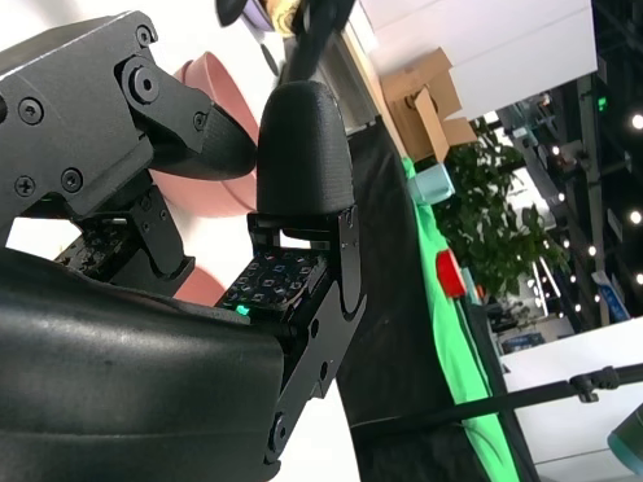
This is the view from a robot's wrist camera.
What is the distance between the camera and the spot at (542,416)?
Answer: 68.1 in
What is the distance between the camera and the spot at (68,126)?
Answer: 3.2 in
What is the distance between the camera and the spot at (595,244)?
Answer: 191.2 in
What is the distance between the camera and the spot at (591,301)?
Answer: 189.5 in
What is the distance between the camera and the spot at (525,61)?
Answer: 93.3 in
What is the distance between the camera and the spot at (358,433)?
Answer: 34.9 in
